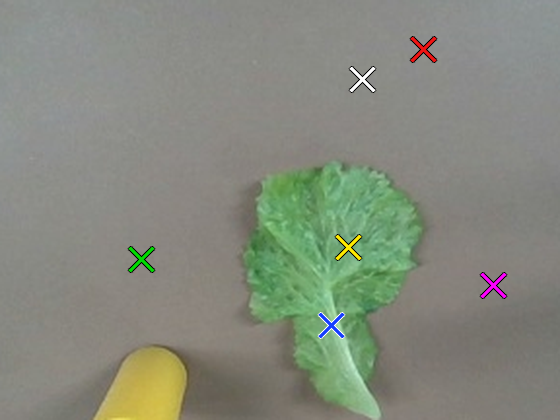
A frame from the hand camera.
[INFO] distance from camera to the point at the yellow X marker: 49.4 cm
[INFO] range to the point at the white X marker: 50.2 cm
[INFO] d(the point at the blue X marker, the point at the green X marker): 13.7 cm
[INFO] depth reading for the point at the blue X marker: 49.7 cm
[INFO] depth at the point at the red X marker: 50.0 cm
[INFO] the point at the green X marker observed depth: 51.3 cm
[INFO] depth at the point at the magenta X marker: 52.3 cm
